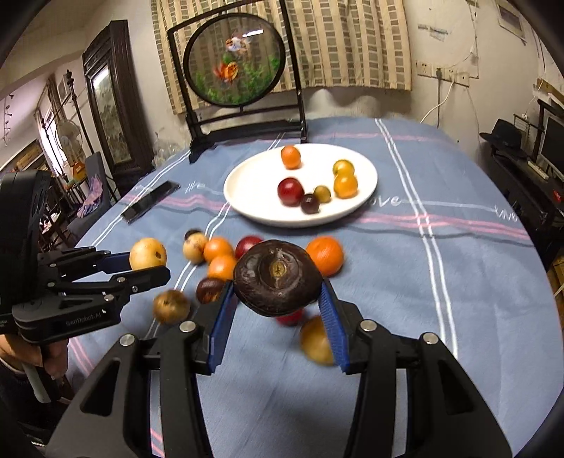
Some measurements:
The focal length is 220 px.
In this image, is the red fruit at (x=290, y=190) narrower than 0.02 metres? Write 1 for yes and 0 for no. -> 0
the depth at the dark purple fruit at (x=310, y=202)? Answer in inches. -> 11.5 inches
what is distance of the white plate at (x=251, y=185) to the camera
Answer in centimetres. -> 39.6 centimetres
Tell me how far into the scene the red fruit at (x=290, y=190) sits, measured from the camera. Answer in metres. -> 0.307 metres
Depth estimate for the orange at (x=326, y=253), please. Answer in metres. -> 0.215 metres
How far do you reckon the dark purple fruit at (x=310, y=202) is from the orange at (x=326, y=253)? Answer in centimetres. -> 9.8 centimetres
